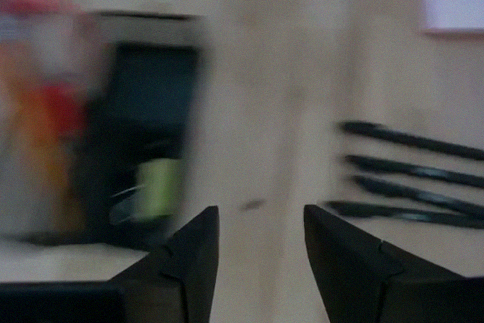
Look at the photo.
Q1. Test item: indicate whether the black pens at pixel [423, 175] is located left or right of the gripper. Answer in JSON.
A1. {"value": "right"}

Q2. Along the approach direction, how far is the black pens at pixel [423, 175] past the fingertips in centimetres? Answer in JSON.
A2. {"value_cm": 14.3}

